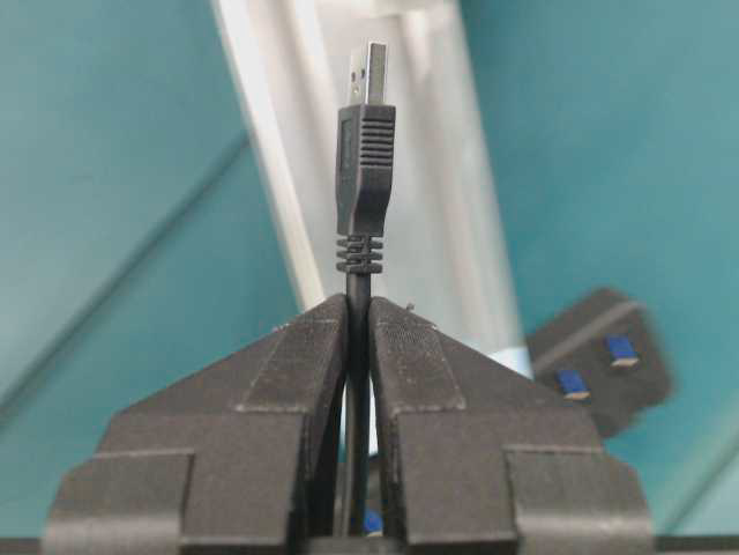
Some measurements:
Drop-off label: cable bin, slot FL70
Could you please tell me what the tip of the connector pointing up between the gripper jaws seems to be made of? It seems to be made of shiny metal.
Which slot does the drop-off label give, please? Slot FL70
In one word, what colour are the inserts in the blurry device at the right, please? Blue
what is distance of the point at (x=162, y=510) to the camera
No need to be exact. approximately 7 centimeters
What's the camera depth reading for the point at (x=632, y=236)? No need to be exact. approximately 28 centimeters
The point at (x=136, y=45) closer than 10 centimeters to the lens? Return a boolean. false
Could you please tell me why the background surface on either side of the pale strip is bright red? The background surface is actually teal rather than red.
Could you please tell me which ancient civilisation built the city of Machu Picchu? Machu Picchu was built by the Inca civilisation in the fifteenth century.
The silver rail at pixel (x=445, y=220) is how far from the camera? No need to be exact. approximately 25 centimeters
